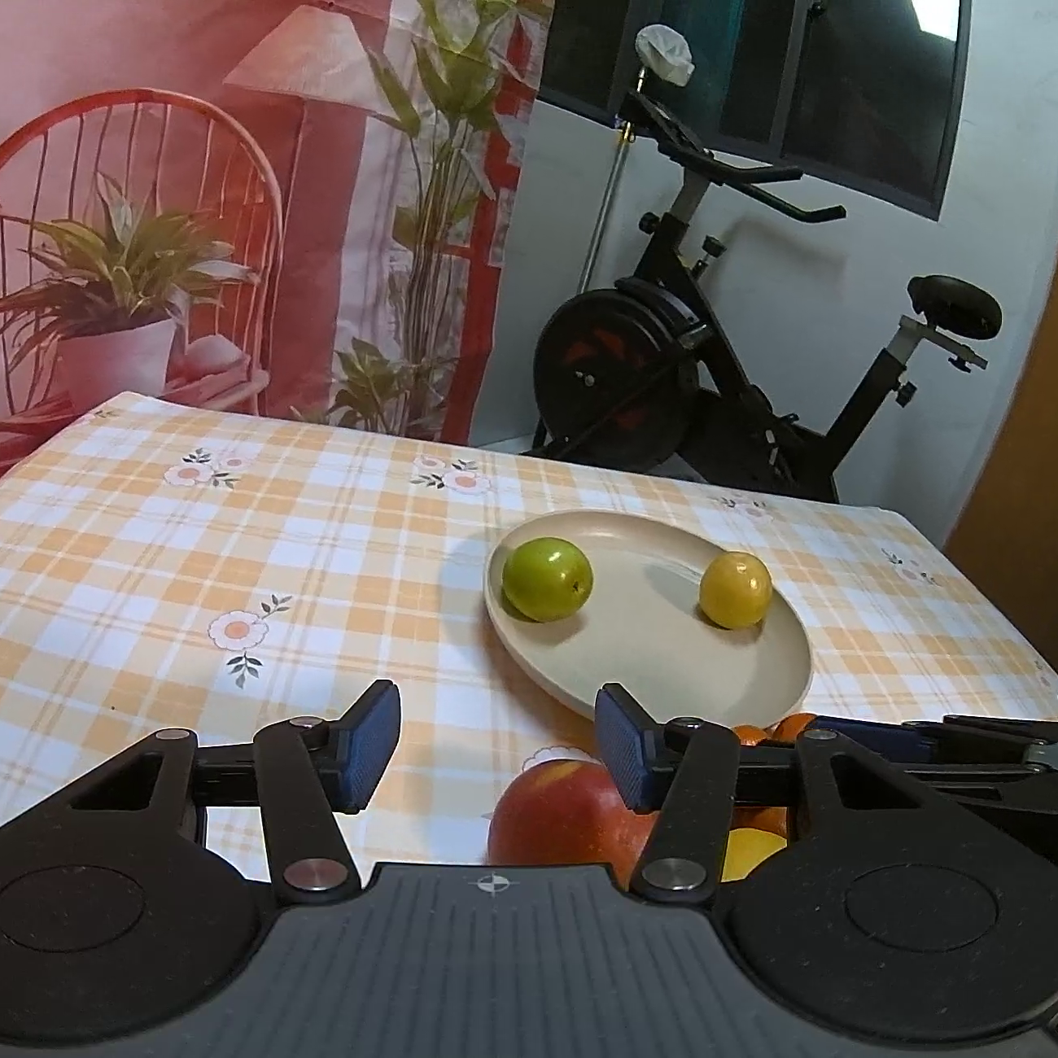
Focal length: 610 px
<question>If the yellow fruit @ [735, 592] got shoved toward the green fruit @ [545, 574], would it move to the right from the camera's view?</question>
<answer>no</answer>
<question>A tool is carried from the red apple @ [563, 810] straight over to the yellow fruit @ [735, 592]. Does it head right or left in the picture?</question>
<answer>right</answer>
